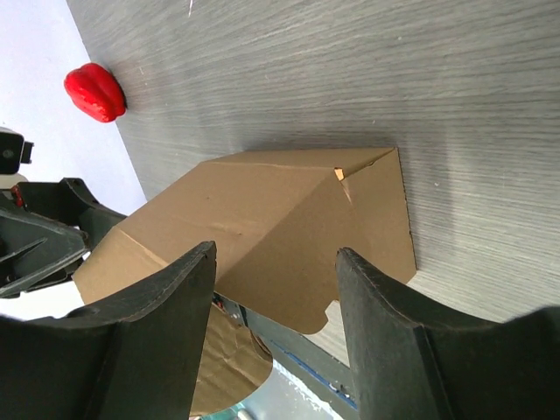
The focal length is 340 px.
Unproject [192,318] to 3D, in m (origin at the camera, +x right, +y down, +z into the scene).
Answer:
(-0.028, 0.035, 0.109)

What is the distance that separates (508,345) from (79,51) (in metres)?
0.787

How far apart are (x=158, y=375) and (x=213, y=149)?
1.104 ft

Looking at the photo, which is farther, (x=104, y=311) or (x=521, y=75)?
(x=521, y=75)

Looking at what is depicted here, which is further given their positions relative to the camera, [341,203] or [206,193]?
[206,193]

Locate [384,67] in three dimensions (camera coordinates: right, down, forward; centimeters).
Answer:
(5.8, -7.9, 19.0)

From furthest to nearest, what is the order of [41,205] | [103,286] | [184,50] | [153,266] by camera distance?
[184,50] → [41,205] → [103,286] → [153,266]

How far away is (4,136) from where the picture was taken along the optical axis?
0.313 metres

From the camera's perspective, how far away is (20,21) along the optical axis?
1.931 feet

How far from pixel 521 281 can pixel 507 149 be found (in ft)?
0.242

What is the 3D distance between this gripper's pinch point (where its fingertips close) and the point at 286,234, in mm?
18

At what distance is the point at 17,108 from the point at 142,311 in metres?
0.730

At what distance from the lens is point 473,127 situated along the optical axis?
16.8 centimetres

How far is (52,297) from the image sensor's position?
71.5 centimetres

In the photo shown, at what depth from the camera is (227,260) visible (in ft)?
0.519

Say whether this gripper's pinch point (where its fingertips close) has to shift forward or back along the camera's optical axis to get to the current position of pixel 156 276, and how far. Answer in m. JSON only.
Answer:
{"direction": "back", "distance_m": 0.047}

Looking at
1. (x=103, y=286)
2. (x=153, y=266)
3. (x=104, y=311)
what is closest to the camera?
(x=104, y=311)

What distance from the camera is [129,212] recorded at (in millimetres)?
783

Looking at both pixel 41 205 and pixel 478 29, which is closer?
pixel 478 29

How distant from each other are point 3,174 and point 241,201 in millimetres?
268

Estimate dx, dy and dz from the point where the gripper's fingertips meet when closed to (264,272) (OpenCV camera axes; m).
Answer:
(-0.005, 0.011, 0.008)

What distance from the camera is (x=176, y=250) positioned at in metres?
0.187

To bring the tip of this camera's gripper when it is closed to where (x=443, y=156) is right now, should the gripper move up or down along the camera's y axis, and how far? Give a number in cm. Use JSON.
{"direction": "up", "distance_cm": 4.7}

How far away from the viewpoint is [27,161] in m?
0.338

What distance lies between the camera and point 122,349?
6.2 cm

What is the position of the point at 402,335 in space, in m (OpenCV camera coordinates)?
(0.024, 0.025, 0.068)

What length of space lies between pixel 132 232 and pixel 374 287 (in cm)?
19.1
